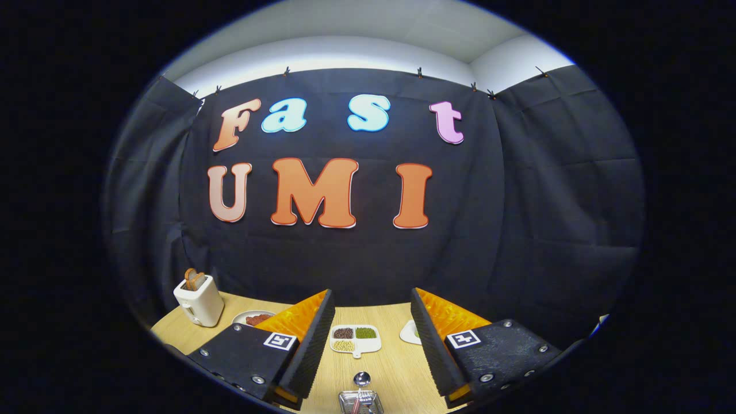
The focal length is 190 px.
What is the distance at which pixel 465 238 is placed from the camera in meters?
0.785

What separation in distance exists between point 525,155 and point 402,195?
676 mm

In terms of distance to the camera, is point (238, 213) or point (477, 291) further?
point (477, 291)

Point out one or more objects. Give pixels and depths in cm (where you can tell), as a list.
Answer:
- toaster (199, 301)
- small white plate (250, 317): 46.8 cm
- spoon (361, 379)
- desk (396, 367)
- divided tray (355, 340): 44.8 cm

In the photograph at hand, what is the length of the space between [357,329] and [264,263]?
52.2cm

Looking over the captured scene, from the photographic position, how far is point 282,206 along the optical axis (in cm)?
71.3

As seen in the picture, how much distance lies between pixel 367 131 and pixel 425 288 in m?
0.856

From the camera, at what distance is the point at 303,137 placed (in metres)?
0.694

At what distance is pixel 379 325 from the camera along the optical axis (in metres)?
0.552

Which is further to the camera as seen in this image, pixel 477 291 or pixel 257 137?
pixel 477 291

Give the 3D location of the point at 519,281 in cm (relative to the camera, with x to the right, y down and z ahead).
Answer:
(70.1, 36.6, 63.5)

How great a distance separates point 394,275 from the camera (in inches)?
30.89

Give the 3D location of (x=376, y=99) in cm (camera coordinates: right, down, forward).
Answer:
(2.1, -59.8, 70.2)

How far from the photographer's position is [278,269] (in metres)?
0.735

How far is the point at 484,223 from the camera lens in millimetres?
787

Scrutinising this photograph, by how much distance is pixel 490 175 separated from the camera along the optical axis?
2.525 feet

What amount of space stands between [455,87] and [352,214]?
95.4 centimetres
